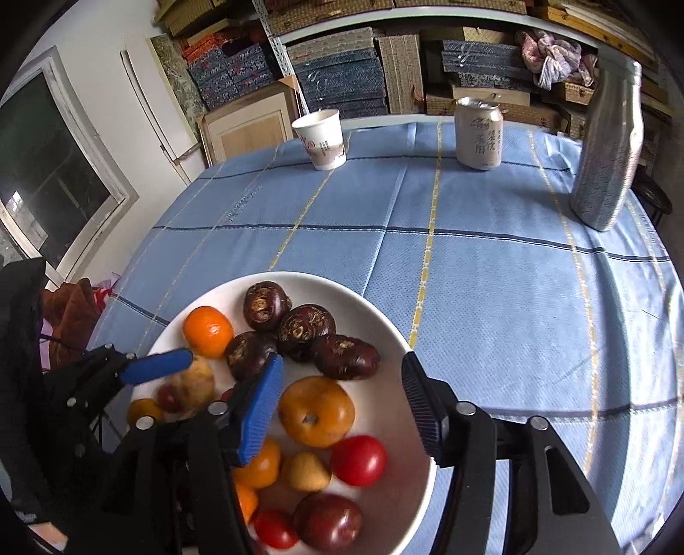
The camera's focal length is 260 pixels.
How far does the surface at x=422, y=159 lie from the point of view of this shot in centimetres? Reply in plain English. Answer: It's roughly 33.7 cm from the lens.
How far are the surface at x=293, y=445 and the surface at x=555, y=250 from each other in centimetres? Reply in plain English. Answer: Around 28.5 cm.
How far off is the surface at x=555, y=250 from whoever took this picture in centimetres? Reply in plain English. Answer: About 19.5 cm.
